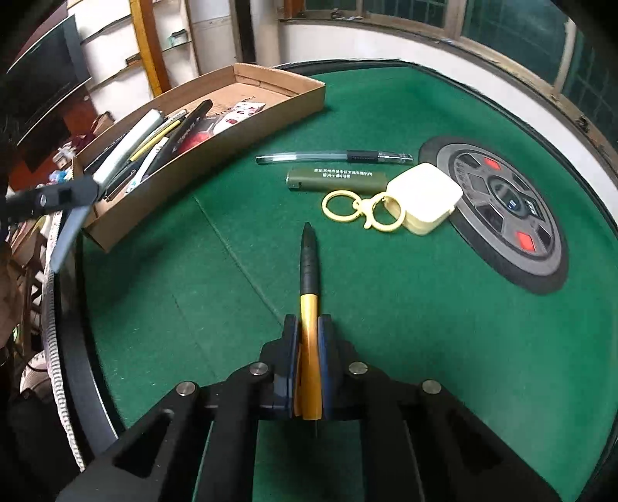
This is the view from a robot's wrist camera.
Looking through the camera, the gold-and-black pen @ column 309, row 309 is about 12.8cm away.
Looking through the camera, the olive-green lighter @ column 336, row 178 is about 17.2cm away.
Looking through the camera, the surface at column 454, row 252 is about 15.4cm away.
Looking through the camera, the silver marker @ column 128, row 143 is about 20.9cm away.
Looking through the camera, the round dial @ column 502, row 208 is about 17.7cm away.
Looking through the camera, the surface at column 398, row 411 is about 5.7cm away.
